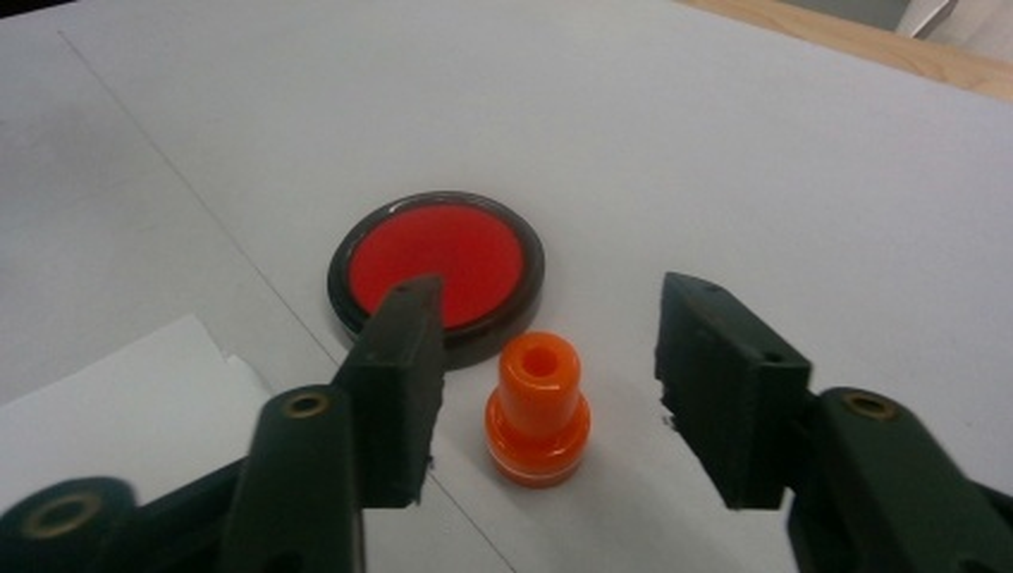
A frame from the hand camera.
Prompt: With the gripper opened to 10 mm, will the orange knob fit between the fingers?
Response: no

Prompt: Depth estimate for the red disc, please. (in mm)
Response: roughly 173 mm

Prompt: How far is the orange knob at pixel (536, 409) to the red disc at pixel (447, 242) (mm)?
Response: roughly 78 mm

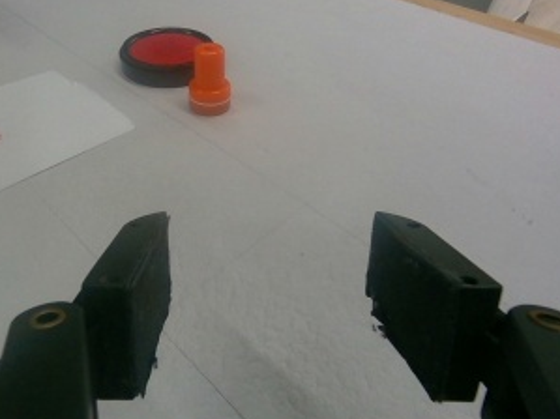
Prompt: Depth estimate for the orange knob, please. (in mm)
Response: roughly 240 mm

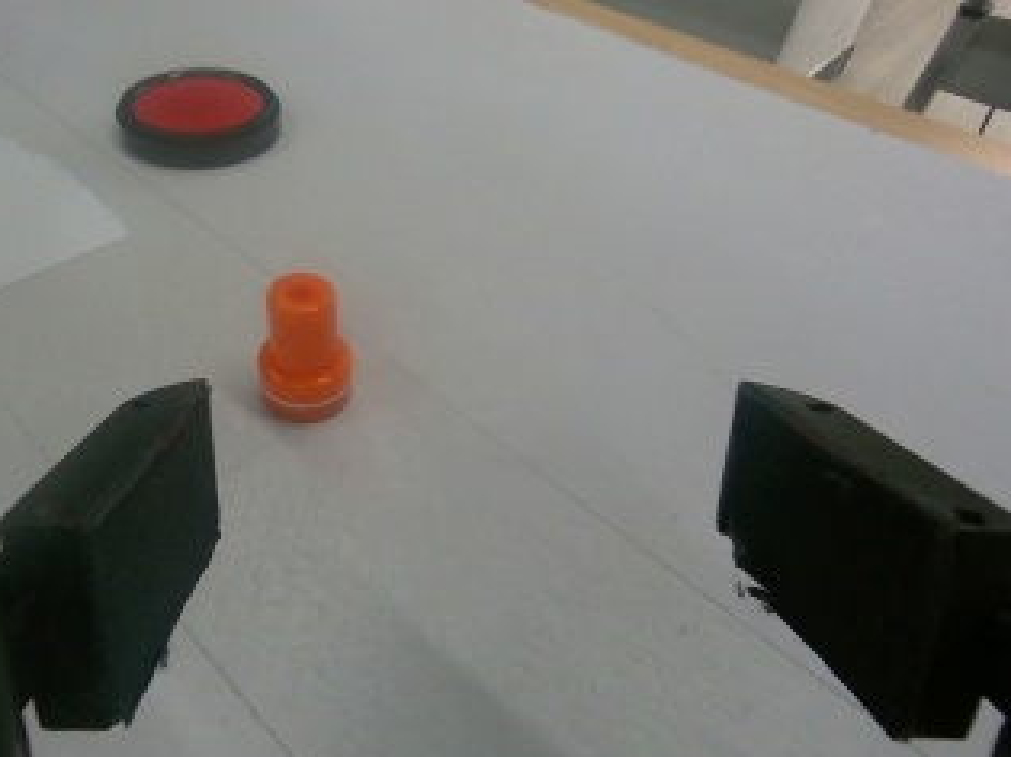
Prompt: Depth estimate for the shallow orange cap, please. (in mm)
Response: roughly 181 mm

